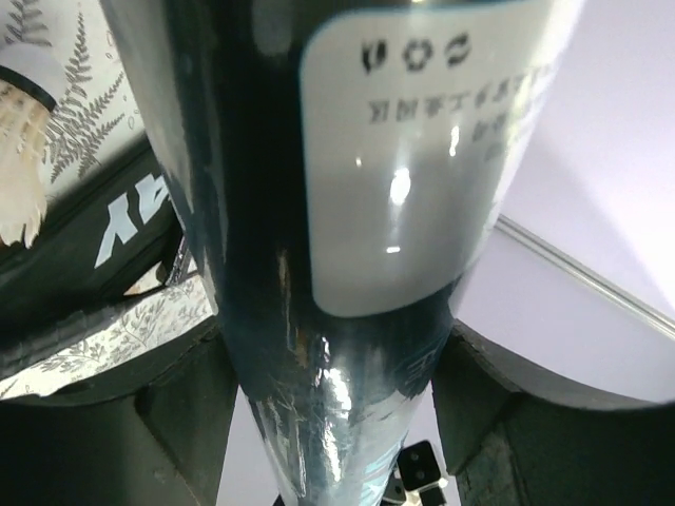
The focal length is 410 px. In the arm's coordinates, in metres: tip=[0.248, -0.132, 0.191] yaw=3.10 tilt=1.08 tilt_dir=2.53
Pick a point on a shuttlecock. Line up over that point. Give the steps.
Shuttlecock: at (29, 120)
Where the gripper would land: (7, 96)
Gap right in the image ≈ -0.004 m
Gap up in the image ≈ -0.010 m
Image right, in the arm's axes = (cos(yaw), sin(yaw)) = (cos(3.10), sin(3.10)) = (-0.999, 0.042)
Image up, in the arm's axes = (-sin(yaw), cos(yaw)) = (-0.042, -0.999)
Move = gap right × image right + gap up × image up = -0.004 × (-0.999, 0.042) + (-0.010) × (-0.042, -0.999) = (0.004, 0.010) m
Target = tip + move = (0.248, -0.132) + (0.004, 0.010) = (0.252, -0.122) m
Distance to move = √(0.004² + 0.010²) = 0.011 m
Lined up before the move (within 0.02 m)? 0.011 < 0.02, so yes
